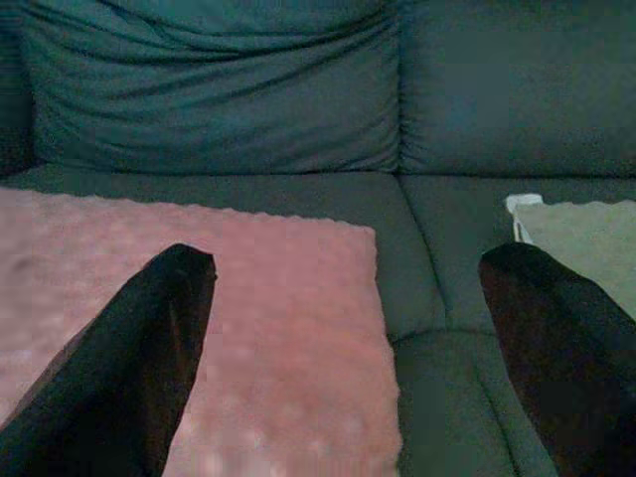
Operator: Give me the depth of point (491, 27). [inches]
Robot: 19.3 in
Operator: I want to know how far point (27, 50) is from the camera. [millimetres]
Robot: 487 mm
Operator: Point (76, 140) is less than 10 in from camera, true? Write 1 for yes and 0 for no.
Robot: 0
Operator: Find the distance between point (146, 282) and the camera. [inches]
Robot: 2.9 in
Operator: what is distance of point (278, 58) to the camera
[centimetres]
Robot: 47.3 cm
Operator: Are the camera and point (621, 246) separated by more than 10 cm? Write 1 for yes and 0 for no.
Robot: 1
